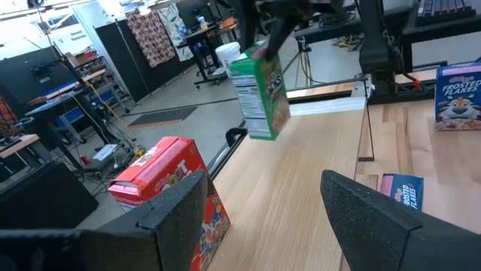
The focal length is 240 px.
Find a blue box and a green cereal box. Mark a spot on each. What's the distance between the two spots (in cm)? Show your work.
Blue box: pixel (458, 77), depth ≈ 43.2 cm
Green cereal box: pixel (258, 79), depth ≈ 31.3 cm
Difference across the image ≈ 36.9 cm
Depth difference = 43.2 − 31.3 = 11.9 cm
Total distance = √(difference across the image² + depth difference²) = √(36.9² + 11.9²) = 38.8 cm
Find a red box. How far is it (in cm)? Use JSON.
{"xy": [170, 160], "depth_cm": 20.6}
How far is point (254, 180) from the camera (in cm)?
33.8
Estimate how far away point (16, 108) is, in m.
2.518
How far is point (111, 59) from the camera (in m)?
4.701
